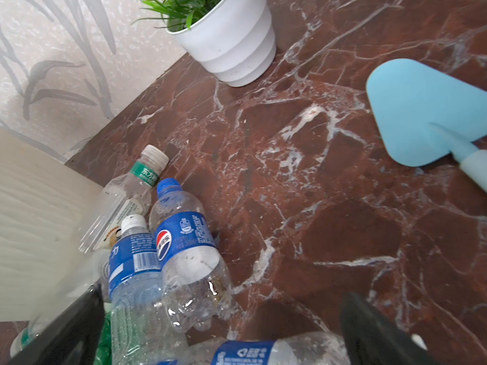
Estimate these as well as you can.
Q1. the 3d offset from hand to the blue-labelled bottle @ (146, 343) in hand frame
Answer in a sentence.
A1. For the tool tip to get to the blue-labelled bottle @ (146, 343), move it 2.2 inches left, 4.8 inches down and 2.1 inches forward.

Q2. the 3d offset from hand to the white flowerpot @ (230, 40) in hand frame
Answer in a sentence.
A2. For the tool tip to get to the white flowerpot, move it 0.7 inches right, 3.2 inches up and 10.0 inches forward.

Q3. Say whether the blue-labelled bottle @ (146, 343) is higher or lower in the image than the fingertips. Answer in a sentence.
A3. In the image, the blue-labelled bottle @ (146, 343) appears lower than the fingertips.

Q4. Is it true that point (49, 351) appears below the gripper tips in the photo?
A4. Yes.

